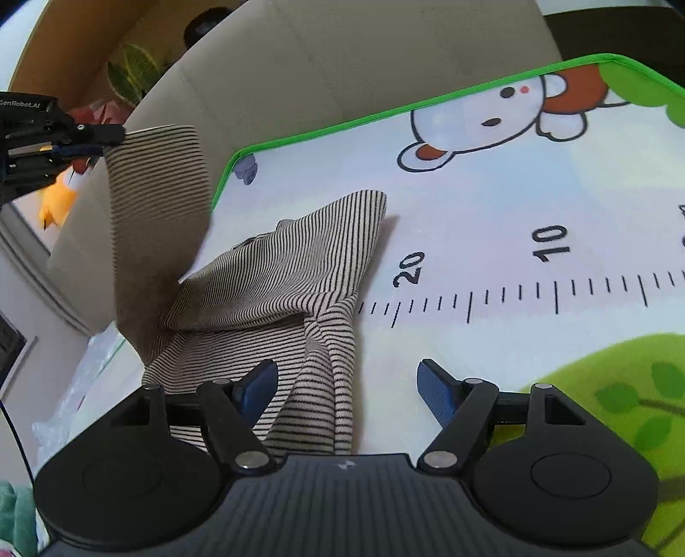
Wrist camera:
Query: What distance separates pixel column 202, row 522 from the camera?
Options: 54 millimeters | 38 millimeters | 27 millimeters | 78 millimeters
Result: 38 millimeters
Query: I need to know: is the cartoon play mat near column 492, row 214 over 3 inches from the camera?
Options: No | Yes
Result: Yes
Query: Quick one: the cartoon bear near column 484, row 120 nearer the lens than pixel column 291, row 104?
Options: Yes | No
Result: Yes
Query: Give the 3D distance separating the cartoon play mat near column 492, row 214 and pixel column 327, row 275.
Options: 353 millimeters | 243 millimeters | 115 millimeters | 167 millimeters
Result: 115 millimeters
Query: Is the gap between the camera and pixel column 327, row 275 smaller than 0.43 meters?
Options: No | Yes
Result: Yes
